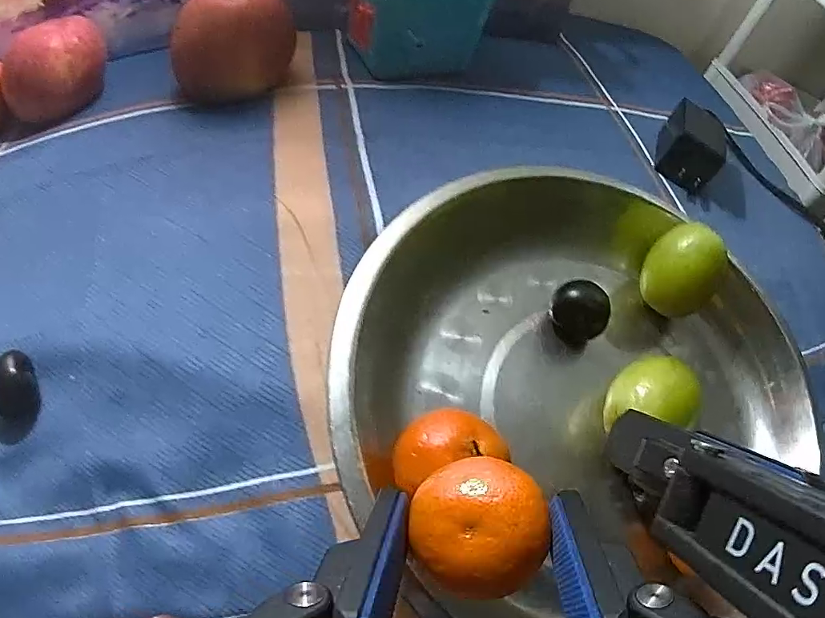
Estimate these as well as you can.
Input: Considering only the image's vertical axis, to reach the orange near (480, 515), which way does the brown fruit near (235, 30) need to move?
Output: down
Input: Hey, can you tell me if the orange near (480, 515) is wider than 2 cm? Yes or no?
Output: yes
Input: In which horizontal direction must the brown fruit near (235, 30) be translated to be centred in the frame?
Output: right
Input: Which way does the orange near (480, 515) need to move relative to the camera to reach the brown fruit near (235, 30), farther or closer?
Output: farther
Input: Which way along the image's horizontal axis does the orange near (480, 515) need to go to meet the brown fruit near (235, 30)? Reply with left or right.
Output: left
